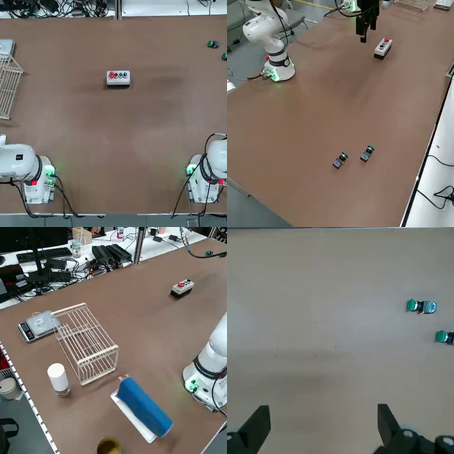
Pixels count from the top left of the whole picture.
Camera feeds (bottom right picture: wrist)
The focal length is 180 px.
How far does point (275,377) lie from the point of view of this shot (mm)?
601 mm

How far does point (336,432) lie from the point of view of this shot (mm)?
604 mm

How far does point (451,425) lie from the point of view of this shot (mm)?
592 mm

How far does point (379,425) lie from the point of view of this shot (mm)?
131 mm

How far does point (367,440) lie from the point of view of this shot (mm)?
603 mm

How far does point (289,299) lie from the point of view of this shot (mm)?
586 mm

